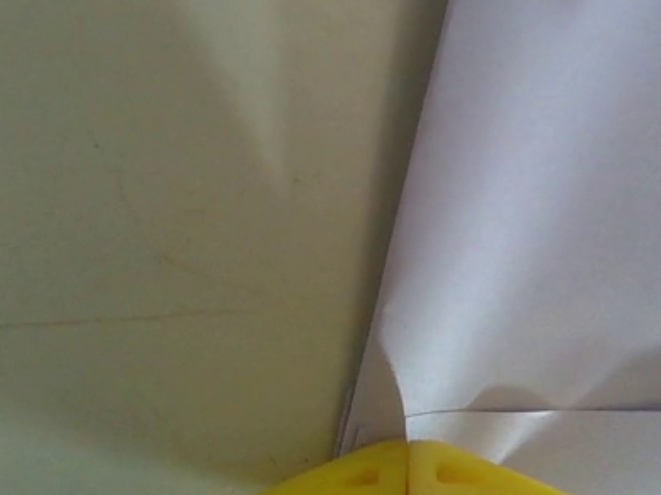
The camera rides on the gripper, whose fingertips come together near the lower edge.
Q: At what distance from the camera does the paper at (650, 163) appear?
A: As far as I can tell, the paper at (650, 163) is 9.7 cm from the camera.
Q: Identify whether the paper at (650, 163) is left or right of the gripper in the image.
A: In this image, the paper at (650, 163) sits on the gripper's right.
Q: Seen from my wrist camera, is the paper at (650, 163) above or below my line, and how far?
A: To line the gripper up with the paper at (650, 163) in its own frame, it must move 3.9 cm up.
